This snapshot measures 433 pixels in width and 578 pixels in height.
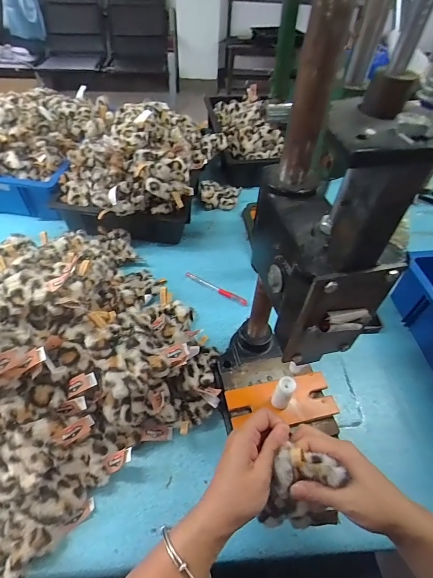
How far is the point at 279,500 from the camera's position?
34.6cm

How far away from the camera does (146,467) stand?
0.463m

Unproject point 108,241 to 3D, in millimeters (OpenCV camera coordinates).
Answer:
(-247, -109, 734)

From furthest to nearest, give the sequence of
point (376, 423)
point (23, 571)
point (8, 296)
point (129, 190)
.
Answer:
point (129, 190)
point (376, 423)
point (8, 296)
point (23, 571)

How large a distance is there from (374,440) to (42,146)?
903 millimetres

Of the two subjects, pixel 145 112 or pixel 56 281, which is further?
pixel 145 112

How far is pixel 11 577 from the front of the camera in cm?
36.5

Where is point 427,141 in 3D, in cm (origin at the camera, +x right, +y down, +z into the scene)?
(11.8, -8.2, 17.8)

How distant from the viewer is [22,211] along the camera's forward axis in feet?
2.612

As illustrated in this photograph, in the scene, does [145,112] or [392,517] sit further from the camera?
[145,112]

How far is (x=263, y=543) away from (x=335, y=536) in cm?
9.3

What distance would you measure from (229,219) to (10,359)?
0.604 metres

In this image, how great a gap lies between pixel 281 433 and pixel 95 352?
10.25 inches

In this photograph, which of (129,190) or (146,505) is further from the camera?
(129,190)

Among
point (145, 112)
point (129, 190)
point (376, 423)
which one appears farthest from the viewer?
point (145, 112)

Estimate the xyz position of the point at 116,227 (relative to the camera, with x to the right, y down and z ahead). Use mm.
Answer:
(-238, -145, 760)

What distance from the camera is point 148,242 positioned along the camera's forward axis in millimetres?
770

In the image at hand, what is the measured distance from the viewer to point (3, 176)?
2.439 feet

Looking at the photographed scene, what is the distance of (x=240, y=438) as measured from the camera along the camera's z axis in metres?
0.345

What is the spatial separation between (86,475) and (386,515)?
366mm

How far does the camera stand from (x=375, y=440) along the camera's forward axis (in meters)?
0.499

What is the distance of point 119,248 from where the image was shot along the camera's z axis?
725 mm

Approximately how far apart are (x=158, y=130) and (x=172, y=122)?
0.125m
